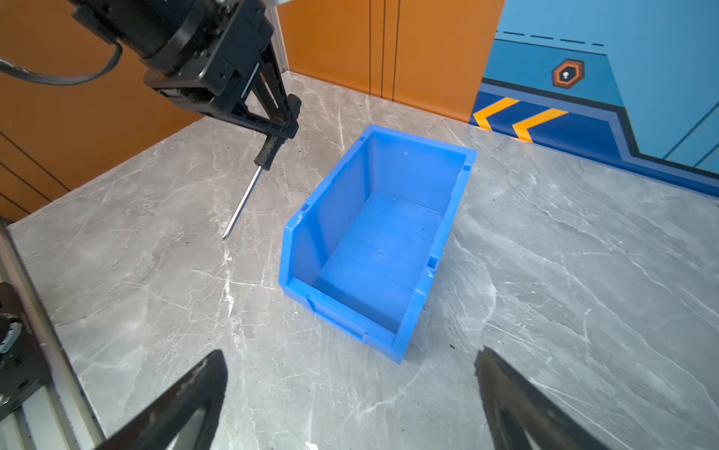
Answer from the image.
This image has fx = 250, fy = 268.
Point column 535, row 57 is 0.124 m above the table.
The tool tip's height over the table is 0.208 m.
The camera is 0.313 m above the table.
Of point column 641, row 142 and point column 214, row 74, point column 214, row 74 is higher.
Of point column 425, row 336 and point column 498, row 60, point column 425, row 336 is lower.
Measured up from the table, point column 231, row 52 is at 0.263 m.
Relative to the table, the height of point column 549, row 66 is 0.115 m.
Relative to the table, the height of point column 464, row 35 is 0.141 m.
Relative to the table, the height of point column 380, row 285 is 0.000 m.
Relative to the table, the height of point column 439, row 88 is 0.038 m.
